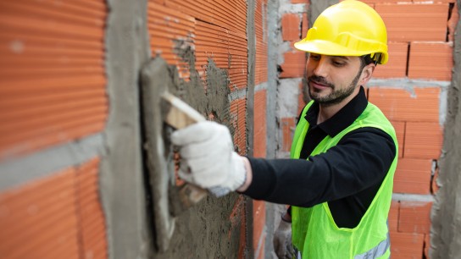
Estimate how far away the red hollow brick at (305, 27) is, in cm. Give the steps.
Edge pixels: (304, 12), (304, 37)
Real size ≈ 18.2 cm
Size in pixels = 37 − 12 = 25 px
Focal length ≈ 350 px
Distance from the camera = focal length × real size ÷ size in pixels = 350 × 18.2 ÷ 25 = 254.8 cm
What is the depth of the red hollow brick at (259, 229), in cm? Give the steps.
Edge pixels: (259, 200), (259, 258)
Real size ≈ 42.8 cm
Size in pixels = 258 − 200 = 58 px
Distance from the camera = focal length × real size ÷ size in pixels = 350 × 42.8 ÷ 58 = 258.3 cm
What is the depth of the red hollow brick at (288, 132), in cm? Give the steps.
Edge pixels: (289, 117), (289, 151)
Real size ≈ 26.7 cm
Size in pixels = 151 − 117 = 34 px
Distance from the camera = focal length × real size ÷ size in pixels = 350 × 26.7 ÷ 34 = 274.9 cm
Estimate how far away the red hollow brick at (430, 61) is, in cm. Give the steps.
Edge pixels: (408, 61), (453, 61)
Real size ≈ 30.9 cm
Size in pixels = 453 − 408 = 45 px
Distance from the camera = focal length × real size ÷ size in pixels = 350 × 30.9 ÷ 45 = 240.3 cm
